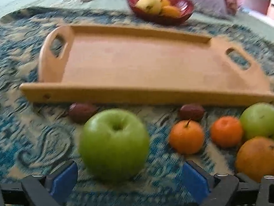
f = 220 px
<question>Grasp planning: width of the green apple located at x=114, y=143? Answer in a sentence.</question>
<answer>I'd put it at 0.054 metres.</answer>
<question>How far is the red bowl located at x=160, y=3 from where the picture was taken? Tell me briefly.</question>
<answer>0.601 metres from the camera.</answer>
